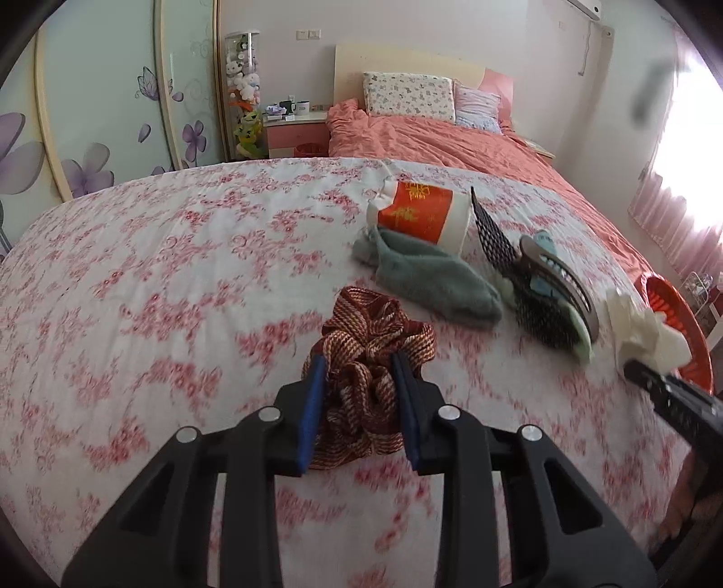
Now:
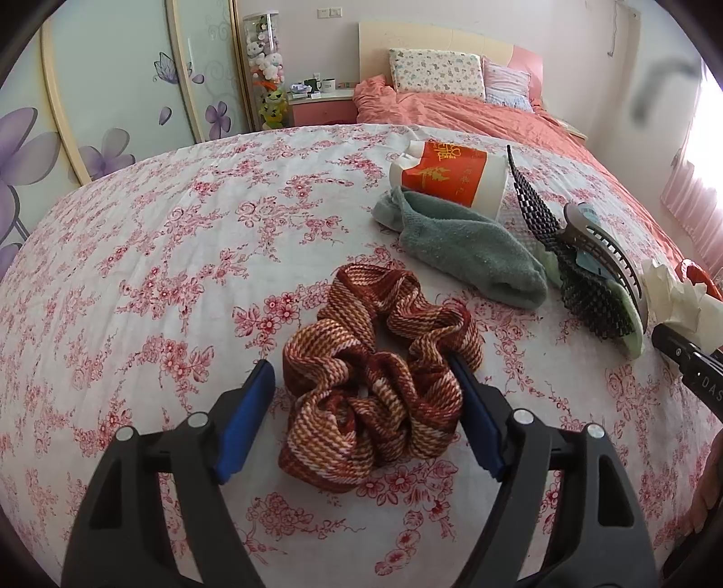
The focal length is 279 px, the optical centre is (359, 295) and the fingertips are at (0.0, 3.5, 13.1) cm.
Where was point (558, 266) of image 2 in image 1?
[513, 291]
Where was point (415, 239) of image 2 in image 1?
[389, 274]
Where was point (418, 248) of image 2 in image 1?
[392, 282]
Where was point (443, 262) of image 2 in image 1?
[414, 292]
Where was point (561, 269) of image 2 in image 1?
[516, 293]
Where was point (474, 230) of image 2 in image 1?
[439, 265]
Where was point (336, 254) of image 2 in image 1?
[323, 286]
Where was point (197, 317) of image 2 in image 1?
[202, 341]
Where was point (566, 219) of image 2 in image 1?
[521, 250]
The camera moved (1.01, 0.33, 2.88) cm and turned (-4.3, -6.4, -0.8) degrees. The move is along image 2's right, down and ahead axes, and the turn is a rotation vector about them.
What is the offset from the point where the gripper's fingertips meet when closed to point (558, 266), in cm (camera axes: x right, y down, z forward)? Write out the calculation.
Same point in image 1: (513, 291)
Lens distortion: too large to triangulate
Estimated depth ≈ 13.9 cm
Right of the camera ≈ 12.2 cm
Down from the camera ≈ -1.8 cm
From the fingertips = (right, down, depth) - fingertips = (12.2, -1.8, 13.9) - (0.0, 3.5, 13.1) = (12.2, -5.3, 0.8) cm
Between the fingers? no
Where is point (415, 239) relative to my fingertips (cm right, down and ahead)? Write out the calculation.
Same point in image 1: (389, 274)
Lens distortion: too large to triangulate
Estimated depth ≈ 15.4 cm
Right of the camera = (x - centre x) × depth / focal length = (415 - 359) × 15.4 / 279 = 3.1 cm
Down from the camera = (y - centre y) × depth / focal length = (239 - 295) × 15.4 / 279 = -3.1 cm
From the fingertips = (right, down, depth) - fingertips = (3.1, -3.1, 15.4) - (0.0, 3.5, 13.1) = (3.1, -6.6, 2.3) cm
Between the fingers? no
